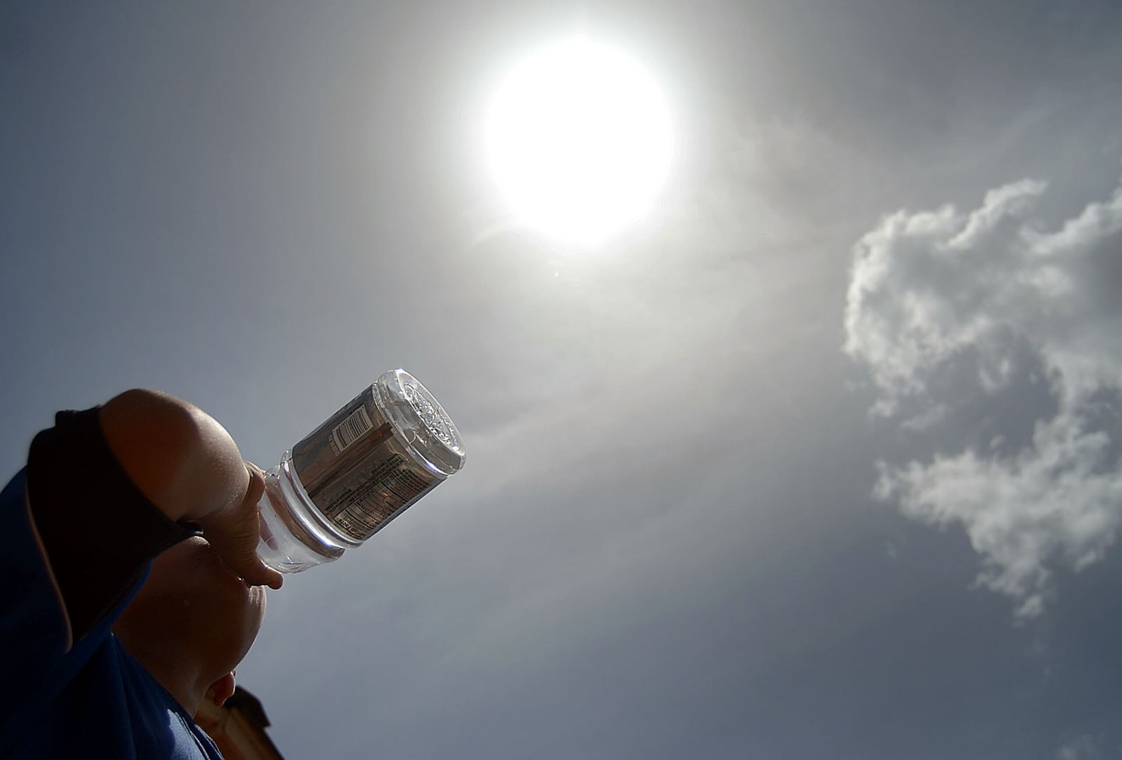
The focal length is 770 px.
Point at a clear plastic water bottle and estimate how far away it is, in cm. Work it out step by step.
Pixel: (356, 472)
Edges: (261, 556), (439, 403)
Span in the image = sqrt((439 - 261)**2 + (556 - 403)**2) = 235 px
Physical span ~ 12.7 cm
Distance = focal length * physical span / span in the image = 770 * 12.7 / 235 = 41.6 cm
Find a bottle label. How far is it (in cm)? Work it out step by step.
Pixel: (359, 469)
Edges: (325, 421), (393, 518)
Span in the image = sqrt((393 - 325)**2 + (518 - 421)**2) = 118 px
Physical span ~ 6.3 cm
Distance = focal length * physical span / span in the image = 770 * 6.3 / 118 = 41.1 cm
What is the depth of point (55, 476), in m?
0.243
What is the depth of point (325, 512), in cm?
41.4
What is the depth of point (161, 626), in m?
0.369
